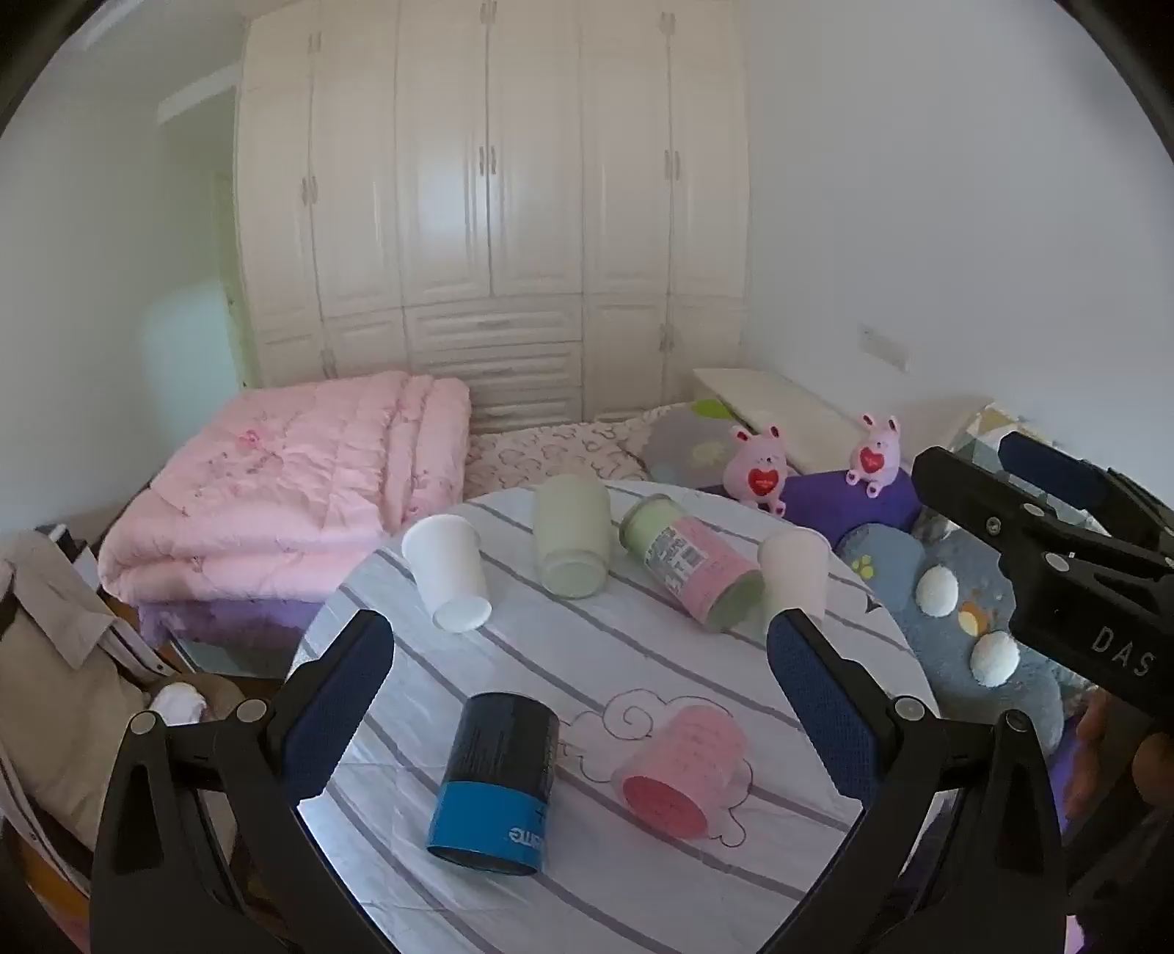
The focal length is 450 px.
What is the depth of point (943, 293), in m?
0.849
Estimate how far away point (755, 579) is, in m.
0.344
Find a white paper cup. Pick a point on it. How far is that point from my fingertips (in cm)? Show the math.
Where the fingertips would meet: at (576, 601), depth ≈ 13.1 cm
White paper cup: at (442, 551), depth ≈ 36.4 cm
Ahead = object depth - fingertip depth = 36.4 - 13.1 = 23.3 cm
Right of the fingertips ≈ -11.2 cm
Down from the fingertips ≈ 2.2 cm
Distance = √(ahead² + right² + down²) = √(23.3² + (-11.2)² + 2.2²) = 25.9 cm
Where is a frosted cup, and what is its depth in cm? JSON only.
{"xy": [674, 783], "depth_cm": 19.8}
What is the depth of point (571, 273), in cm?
180.6
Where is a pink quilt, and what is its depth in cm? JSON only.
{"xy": [275, 501], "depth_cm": 77.6}
